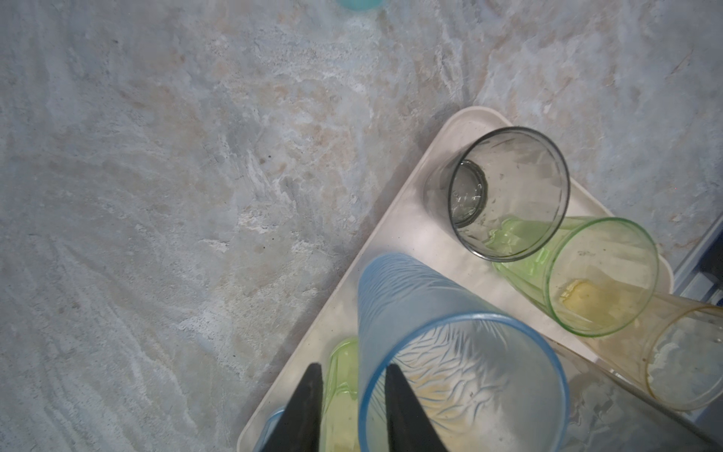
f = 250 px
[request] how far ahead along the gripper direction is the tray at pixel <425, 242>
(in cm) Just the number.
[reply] 14
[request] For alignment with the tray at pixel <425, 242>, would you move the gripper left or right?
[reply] right
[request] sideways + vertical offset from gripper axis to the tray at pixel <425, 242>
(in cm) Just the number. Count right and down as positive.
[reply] (6, 3)
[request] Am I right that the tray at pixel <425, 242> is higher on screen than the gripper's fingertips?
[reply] yes
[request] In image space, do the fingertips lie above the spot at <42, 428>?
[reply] yes
